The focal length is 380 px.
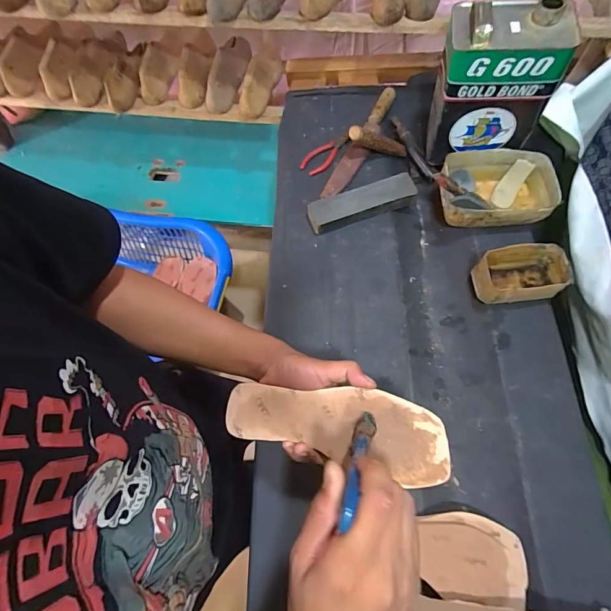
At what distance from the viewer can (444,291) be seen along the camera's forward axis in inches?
25.81

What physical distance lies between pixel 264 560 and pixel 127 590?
0.280 m

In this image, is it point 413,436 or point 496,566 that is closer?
point 413,436

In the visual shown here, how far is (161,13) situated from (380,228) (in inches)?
21.06

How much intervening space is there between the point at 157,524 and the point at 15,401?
17.5cm

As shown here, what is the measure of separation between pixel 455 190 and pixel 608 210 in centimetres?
34.5

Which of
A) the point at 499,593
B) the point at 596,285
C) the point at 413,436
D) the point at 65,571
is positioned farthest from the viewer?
the point at 596,285

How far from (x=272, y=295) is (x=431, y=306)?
278mm

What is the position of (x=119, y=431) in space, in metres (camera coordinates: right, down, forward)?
(-0.135, 0.090, 0.283)

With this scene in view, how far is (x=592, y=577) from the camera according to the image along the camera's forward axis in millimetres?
477

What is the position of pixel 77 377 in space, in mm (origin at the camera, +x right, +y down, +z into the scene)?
(-147, 45, 250)

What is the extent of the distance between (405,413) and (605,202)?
0.641 metres

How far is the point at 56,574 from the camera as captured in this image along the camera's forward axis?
0.727 feet

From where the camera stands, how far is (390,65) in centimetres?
80.6

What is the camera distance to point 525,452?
1.748 ft

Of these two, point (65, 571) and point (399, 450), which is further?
point (399, 450)

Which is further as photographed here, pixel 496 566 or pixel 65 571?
pixel 496 566

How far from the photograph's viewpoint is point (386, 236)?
666mm

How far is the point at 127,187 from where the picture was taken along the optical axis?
41.40 inches

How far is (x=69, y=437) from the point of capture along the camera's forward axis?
0.230 meters

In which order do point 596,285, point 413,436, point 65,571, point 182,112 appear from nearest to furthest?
point 65,571, point 413,436, point 596,285, point 182,112

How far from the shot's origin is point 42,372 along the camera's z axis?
0.220 metres

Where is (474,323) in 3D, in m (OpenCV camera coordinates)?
(0.278, 0.027, 0.615)
